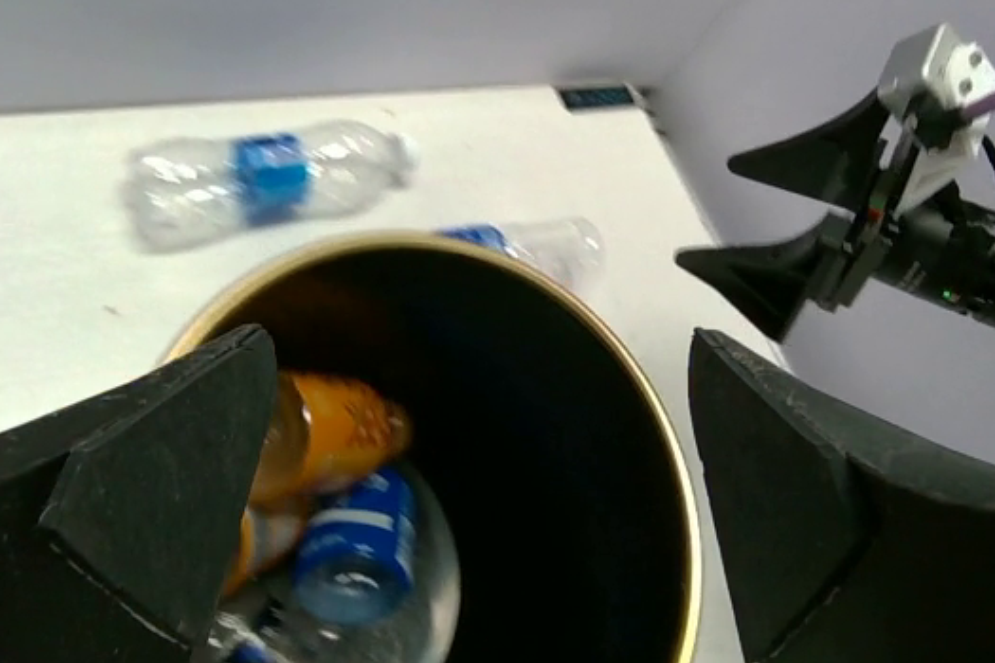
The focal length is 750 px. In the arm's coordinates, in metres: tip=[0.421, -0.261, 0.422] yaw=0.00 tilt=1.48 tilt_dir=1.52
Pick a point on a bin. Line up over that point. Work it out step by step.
Bin: at (546, 451)
Going straight down, the gripper lands at: (204, 613)
Gap right in the picture ≈ 0.131 m
Gap up in the picture ≈ 0.062 m
Picture right, in the arm's axes = (cos(yaw), sin(yaw)) = (cos(0.00), sin(0.00)) = (1.000, 0.000)
Picture up, in the arm's axes = (-sin(yaw), cos(yaw)) = (0.000, 1.000)
Move = gap right × picture right + gap up × picture up = 0.131 × (1.000, 0.000) + 0.062 × (0.000, 1.000) = (0.131, 0.062) m
Target = tip + move = (0.421, -0.261) + (0.131, 0.062) = (0.552, -0.199) m
Length of the move = √(0.131² + 0.062²) = 0.145 m
Already lined up (within 0.02 m)? 0.145 ≥ 0.02, so no
